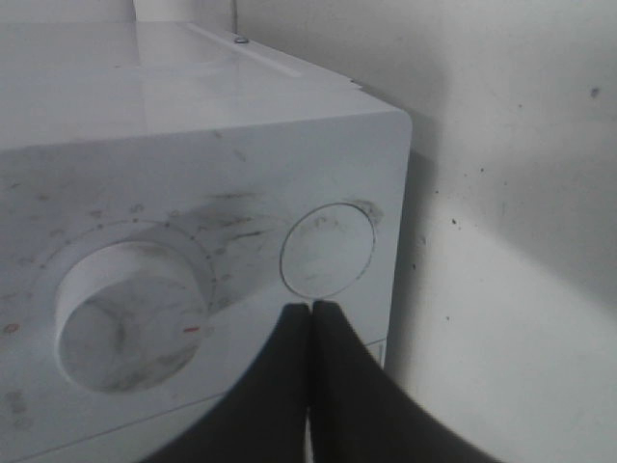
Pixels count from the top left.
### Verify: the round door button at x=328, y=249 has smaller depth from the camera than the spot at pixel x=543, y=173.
nope

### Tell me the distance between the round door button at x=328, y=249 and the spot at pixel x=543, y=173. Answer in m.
0.068 m

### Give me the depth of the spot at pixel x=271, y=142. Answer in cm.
13.7 cm

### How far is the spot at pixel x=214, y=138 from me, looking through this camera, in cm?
13.0 cm

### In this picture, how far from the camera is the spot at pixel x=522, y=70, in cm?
13.5 cm

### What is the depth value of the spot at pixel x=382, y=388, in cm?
7.9 cm

